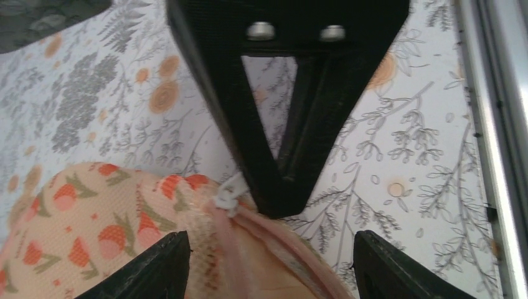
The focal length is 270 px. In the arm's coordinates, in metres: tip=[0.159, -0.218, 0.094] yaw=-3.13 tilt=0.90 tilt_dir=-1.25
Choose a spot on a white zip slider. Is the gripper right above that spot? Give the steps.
White zip slider: at (233, 188)
Going straight down, the gripper lands at: (322, 254)
Gap right in the picture ≈ -0.013 m
Gap up in the picture ≈ 0.021 m
Picture right, in the arm's axes = (cos(yaw), sin(yaw)) = (cos(-3.13), sin(-3.13)) = (-1.000, -0.012)
Picture up, in the arm's axes = (-sin(yaw), cos(yaw)) = (0.012, -1.000)
Move = gap right × picture right + gap up × picture up = -0.013 × (-1.000, -0.012) + 0.021 × (0.012, -1.000) = (0.013, -0.021) m
Target = tip + move = (0.159, -0.218) + (0.013, -0.021) = (0.172, -0.239) m
Length of the move = √(0.013² + (-0.021)²) = 0.025 m
Lined up (within 0.02 m)? 0.025 ≥ 0.02, so no
